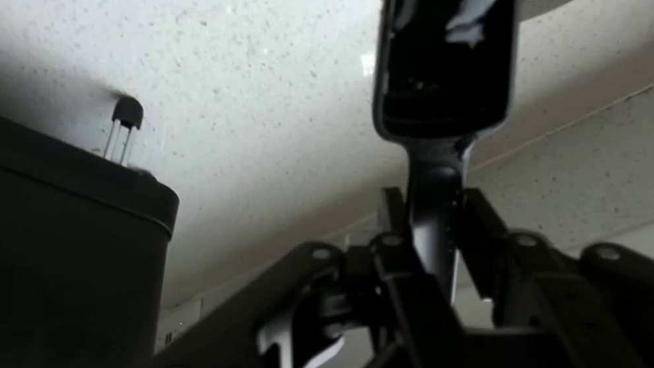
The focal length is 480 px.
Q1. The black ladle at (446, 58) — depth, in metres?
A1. Around 0.131 metres.

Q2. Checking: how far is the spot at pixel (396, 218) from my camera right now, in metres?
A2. Around 0.146 metres.

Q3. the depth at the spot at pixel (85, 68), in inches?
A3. Around 12.7 inches.

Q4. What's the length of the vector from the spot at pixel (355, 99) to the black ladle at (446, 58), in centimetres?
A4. Around 23.8 centimetres.

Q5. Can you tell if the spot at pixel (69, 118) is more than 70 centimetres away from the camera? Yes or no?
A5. No.

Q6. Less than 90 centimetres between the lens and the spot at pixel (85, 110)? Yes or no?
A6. Yes.

